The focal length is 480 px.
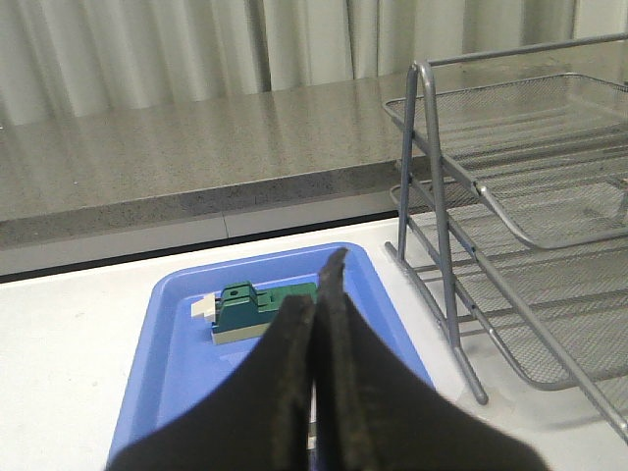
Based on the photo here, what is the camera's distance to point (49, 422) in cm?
45.5

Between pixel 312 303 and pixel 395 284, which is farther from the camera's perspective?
pixel 395 284

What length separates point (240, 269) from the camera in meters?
0.61

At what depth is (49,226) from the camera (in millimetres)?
672

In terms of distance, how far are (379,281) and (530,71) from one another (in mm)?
743

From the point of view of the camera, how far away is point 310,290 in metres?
0.54

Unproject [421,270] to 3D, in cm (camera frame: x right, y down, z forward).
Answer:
(13.1, 6.9, 59.0)

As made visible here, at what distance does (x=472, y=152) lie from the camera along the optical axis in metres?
0.53

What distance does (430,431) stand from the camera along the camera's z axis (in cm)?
6.3

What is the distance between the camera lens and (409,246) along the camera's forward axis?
0.66 metres

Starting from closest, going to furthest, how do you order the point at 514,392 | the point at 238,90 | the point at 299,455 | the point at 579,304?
the point at 299,455, the point at 514,392, the point at 579,304, the point at 238,90

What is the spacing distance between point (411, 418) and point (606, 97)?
63.5cm

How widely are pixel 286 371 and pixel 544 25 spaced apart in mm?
1428

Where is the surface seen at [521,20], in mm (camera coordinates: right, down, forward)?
(527, -493, 1238)

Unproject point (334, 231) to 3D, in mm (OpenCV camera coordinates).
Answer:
(30, 27, 733)

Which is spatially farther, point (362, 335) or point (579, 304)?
point (579, 304)

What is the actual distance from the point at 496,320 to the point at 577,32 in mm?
1097

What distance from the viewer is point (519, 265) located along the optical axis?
552 mm

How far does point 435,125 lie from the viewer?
0.41 metres

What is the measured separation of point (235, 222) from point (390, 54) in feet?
2.41

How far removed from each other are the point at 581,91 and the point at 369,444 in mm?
684

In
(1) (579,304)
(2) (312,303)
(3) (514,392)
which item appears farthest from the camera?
(1) (579,304)
